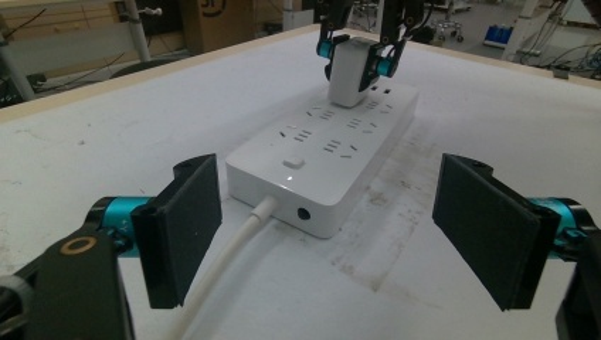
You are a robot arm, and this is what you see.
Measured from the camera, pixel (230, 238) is 19.6 centimetres away.
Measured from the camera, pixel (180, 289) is 7.5 centimetres away.
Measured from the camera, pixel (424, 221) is 21.2 centimetres away.
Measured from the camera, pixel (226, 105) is 34.3 centimetres away.
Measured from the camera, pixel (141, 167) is 24.9 centimetres away.
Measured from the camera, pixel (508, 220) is 7.4 centimetres away.
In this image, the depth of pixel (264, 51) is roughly 50.2 centimetres.
